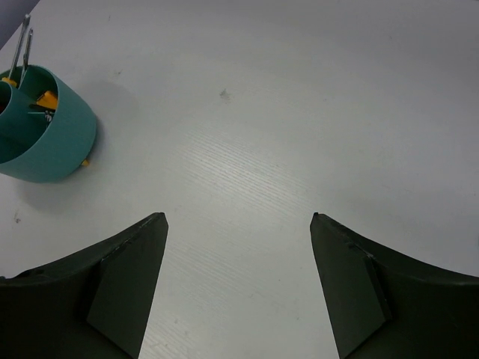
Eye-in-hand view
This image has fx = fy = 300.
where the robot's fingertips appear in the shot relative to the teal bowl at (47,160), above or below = below
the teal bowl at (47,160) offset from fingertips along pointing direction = 18 cm
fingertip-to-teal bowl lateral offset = 25 cm left
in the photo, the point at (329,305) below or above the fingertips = below
